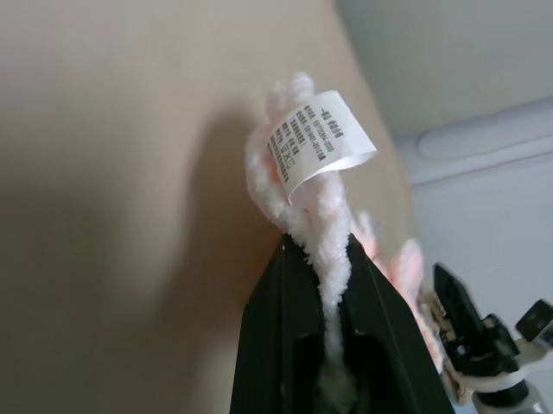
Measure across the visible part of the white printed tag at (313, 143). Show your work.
True size ≈ 2.6 cm
Endpoints: (276, 164), (356, 119)
Size in the image = √((356 - 276)² + (164 - 119)²) = 92 px
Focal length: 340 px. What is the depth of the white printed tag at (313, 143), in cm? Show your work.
Depth = focal length · true size / size in the image = 340 · 2.6 / 92 = 9.6 cm
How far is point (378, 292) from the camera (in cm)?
6.5
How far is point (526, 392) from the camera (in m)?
0.324
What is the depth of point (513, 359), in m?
0.312
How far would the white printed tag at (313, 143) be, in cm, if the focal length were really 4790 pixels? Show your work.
Depth = focal length · true size / size in the image = 4790 · 2.6 / 92 = 135.4 cm
